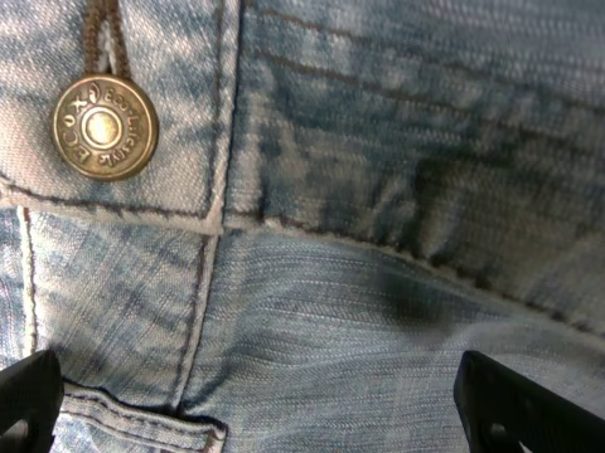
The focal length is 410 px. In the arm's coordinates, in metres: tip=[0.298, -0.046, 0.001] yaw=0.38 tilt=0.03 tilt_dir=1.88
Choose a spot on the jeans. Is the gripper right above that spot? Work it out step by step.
Jeans: at (388, 212)
Where the gripper would land: (258, 340)
Error right in the image ~ 0.028 m
Error up in the image ~ 0.036 m
Image right, in the arm's axes = (cos(yaw), sin(yaw)) = (cos(0.38), sin(0.38)) = (0.929, 0.371)
Image up, in the arm's axes = (-sin(yaw), cos(yaw)) = (-0.371, 0.929)
Move = error right * image right + error up * image up = 0.028 * (0.929, 0.371) + 0.036 * (-0.371, 0.929) = (0.013, 0.044) m
Target = tip + move = (0.298, -0.046) + (0.013, 0.044) = (0.311, -0.002) m
Length of the move = sqrt(0.013**2 + 0.044**2) = 0.046 m
Lined up (within 0.02 m)? 0.046 >= 0.02, so no
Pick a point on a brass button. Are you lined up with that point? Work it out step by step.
Brass button: at (105, 117)
Where the gripper would land: (258, 340)
Error right in the image ~ -0.032 m
Error up in the image ~ 0.056 m
Image right, in the arm's axes = (cos(yaw), sin(yaw)) = (cos(0.38), sin(0.38)) = (0.929, 0.371)
Image up, in the arm's axes = (-sin(yaw), cos(yaw)) = (-0.371, 0.929)
Move = error right * image right + error up * image up = -0.032 * (0.929, 0.371) + 0.056 * (-0.371, 0.929) = (-0.051, 0.040) m
Target = tip + move = (0.298, -0.046) + (-0.051, 0.040) = (0.247, -0.006) m
Length of the move = sqrt((-0.051)**2 + 0.040**2) = 0.065 m
Lined up (within 0.02 m)? 0.065 >= 0.02, so no
